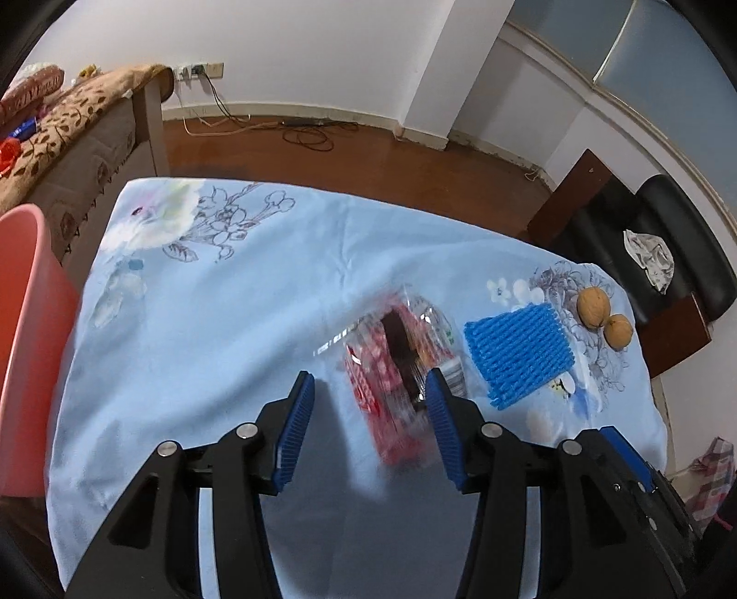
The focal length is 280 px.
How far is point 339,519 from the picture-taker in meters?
0.10

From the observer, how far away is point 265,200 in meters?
0.17

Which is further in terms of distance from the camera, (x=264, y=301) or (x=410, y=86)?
(x=410, y=86)

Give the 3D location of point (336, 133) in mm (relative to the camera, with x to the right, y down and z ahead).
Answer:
(-165, -857, 1237)

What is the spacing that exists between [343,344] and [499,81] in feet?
6.30

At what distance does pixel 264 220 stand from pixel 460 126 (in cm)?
186.2

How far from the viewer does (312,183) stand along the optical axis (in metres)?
1.00

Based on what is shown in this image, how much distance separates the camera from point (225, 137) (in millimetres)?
1035

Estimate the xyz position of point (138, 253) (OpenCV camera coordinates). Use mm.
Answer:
(-139, -31, 127)

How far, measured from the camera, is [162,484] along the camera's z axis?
47 millimetres

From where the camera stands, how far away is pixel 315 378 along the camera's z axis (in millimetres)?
131

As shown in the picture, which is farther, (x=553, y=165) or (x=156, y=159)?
(x=553, y=165)

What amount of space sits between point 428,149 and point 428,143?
0.03 meters

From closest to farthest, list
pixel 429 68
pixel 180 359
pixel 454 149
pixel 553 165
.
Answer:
pixel 180 359
pixel 429 68
pixel 454 149
pixel 553 165

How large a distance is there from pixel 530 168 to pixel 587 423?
230.6cm

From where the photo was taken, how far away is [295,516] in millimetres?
95

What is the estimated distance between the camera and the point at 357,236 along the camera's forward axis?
176 millimetres

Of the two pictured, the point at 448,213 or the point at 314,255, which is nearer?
the point at 314,255

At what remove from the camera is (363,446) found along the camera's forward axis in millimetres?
120

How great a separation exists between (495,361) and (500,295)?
60 mm

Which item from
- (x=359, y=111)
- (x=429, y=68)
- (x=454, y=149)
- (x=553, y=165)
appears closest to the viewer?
(x=429, y=68)

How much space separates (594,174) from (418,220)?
116.3 cm

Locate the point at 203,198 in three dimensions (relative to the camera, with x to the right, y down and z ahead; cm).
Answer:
(-11.0, -7.0, 15.7)
